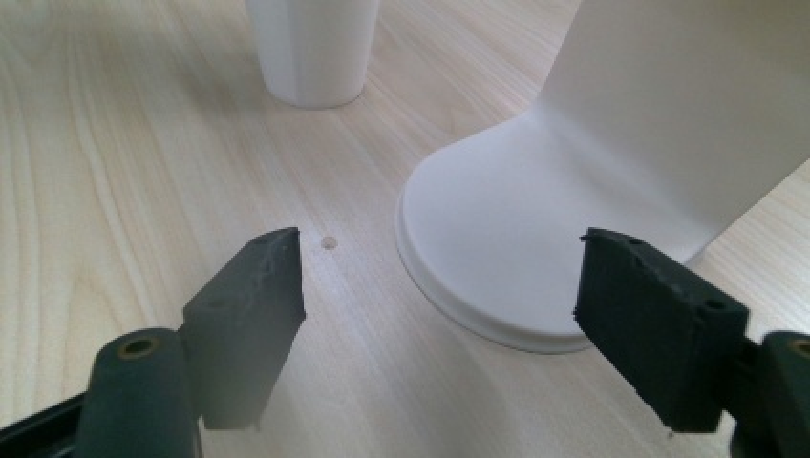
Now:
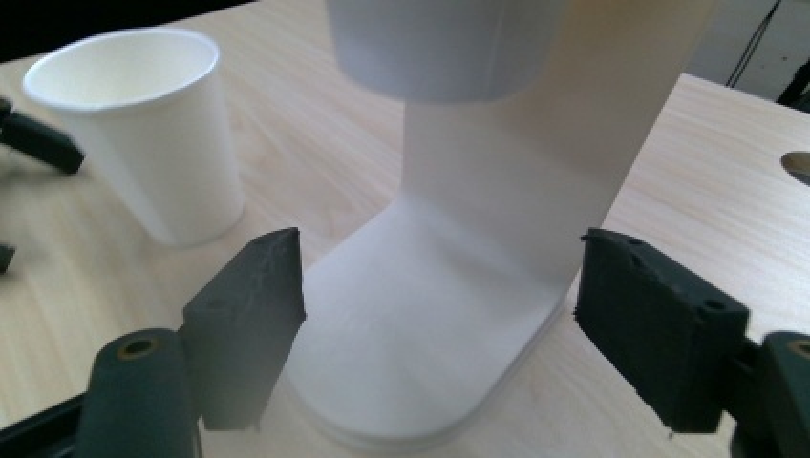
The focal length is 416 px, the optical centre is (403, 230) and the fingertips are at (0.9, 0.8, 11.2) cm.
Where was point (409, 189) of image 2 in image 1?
[551, 99]
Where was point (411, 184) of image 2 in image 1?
[555, 95]
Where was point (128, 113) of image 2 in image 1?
out of view
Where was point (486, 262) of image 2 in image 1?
[627, 187]
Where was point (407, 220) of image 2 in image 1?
[541, 131]
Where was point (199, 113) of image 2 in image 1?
out of view
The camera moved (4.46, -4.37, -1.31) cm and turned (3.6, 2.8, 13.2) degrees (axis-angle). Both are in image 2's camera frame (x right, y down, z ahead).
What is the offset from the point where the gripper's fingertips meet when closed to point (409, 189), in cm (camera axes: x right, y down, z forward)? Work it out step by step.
Match in image 1: (551, 99)
Lens distortion: small
Without the rotation = (551, 99) rotated by (-3.6, -2.8, -13.2) degrees = (496, 102)
Disparity in x = 496 − 409 = 87 px
Pixels from centre = 496 − 403 = 93 px
Depth = (focal length × move right − pixels from centre × move ahead) ÷ disparity = (416 × 4.46 − 93 × (-1.31)) ÷ 87 = (1855.36 − (-121.83)) ÷ 87 = 1977.19 ÷ 87 = 22.7 cm
Right of the camera = (x − centre x) × depth ÷ focal length = (409 − 403) × 22.7 ÷ 416 = 0.3 cm
Down from the camera = (y − centre y) × depth ÷ focal length = (189 − 230) × 22.7 ÷ 416 = -2.2 cm
Offset = (right, down, depth) − fingertips = (0.3, -2.2, 22.7) − (0.9, 0.8, 11.2) = (-0.6, -3.0, 11.5) cm
Between the fingers? no
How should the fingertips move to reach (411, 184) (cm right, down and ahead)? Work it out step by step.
Match in image 1: (555, 95)
Lens distortion: small
Without the rotation = (555, 95) rotated by (-3.6, -2.8, -13.2) degrees = (499, 97)
Disparity in x = 499 − 411 = 88 px
Pixels from centre = 499 − 403 = 96 px
Depth = (focal length × move right − pixels from centre × move ahead) ÷ disparity = (416 × 4.46 − 96 × (-1.31)) ÷ 88 = (1855.36 − (-125.76)) ÷ 88 = 1981.12 ÷ 88 = 22.5 cm
Right of the camera = (x − centre x) × depth ÷ focal length = (411 − 403) × 22.5 ÷ 416 = 0.4 cm
Down from the camera = (y − centre y) × depth ÷ focal length = (184 − 230) × 22.5 ÷ 416 = -2.5 cm
Offset = (right, down, depth) − fingertips = (0.4, -2.5, 22.5) − (0.9, 0.8, 11.2) = (-0.5, -3.3, 11.3) cm
Between the fingers? no
